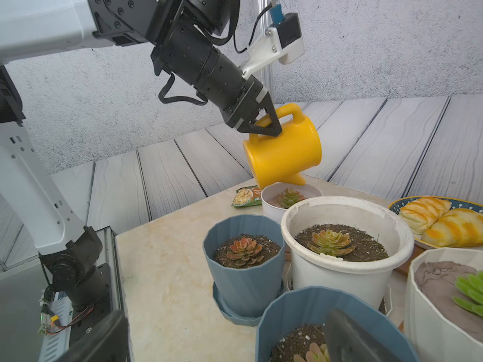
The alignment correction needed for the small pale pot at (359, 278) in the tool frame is 15.0 cm to the right and 9.7 cm down.
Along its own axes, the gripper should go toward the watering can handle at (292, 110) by 10.2 cm to the right and 5.4 cm up.
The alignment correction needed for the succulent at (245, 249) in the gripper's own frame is 2.6 cm to the right and 13.6 cm down.
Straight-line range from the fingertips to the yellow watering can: 29.2 cm.
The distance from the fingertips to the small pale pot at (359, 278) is 21.0 cm.
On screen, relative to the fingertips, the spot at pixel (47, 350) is lower.
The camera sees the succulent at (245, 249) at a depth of 33.7 cm.
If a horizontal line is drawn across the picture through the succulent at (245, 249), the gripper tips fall below it.
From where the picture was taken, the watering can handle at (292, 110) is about 33.7 cm away.
